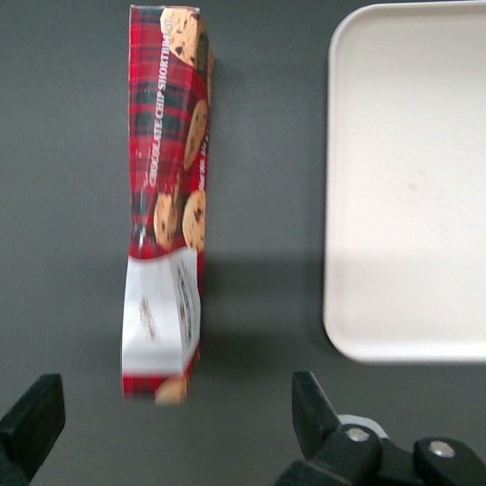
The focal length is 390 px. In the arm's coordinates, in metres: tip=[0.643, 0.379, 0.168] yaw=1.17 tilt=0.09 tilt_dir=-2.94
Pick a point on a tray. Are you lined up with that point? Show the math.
Tray: at (428, 193)
Where the gripper would land: (193, 308)
Error right in the image ≈ 0.182 m
Error up in the image ≈ 0.079 m
Image right, in the arm's axes = (cos(yaw), sin(yaw)) = (cos(1.17), sin(1.17)) = (0.390, 0.921)
Image up, in the arm's axes = (-sin(yaw), cos(yaw)) = (-0.921, 0.390)
Move = error right × image right + error up × image up = 0.182 × (0.390, 0.921) + 0.079 × (-0.921, 0.390) = (-0.002, 0.198) m
Target = tip + move = (0.643, 0.379) + (-0.002, 0.198) = (0.641, 0.577) m
Distance to move = √((-0.002)² + 0.198²) = 0.198 m
Lined up (within 0.02 m)? 0.198 ≥ 0.02, so no
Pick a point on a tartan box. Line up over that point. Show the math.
Tartan box: at (168, 201)
Where the gripper would land: (193, 308)
Error right in the image ≈ -0.011 m
Error up in the image ≈ 0.074 m
Image right, in the arm's axes = (cos(yaw), sin(yaw)) = (cos(1.17), sin(1.17)) = (0.390, 0.921)
Image up, in the arm's axes = (-sin(yaw), cos(yaw)) = (-0.921, 0.390)
Move = error right × image right + error up × image up = -0.011 × (0.390, 0.921) + 0.074 × (-0.921, 0.390) = (-0.072, 0.019) m
Target = tip + move = (0.643, 0.379) + (-0.072, 0.019) = (0.571, 0.398) m
Distance to move = √((-0.072)² + 0.019²) = 0.074 m
Lined up to begin with (within 0.02 m)? 0.074 ≥ 0.02, so no
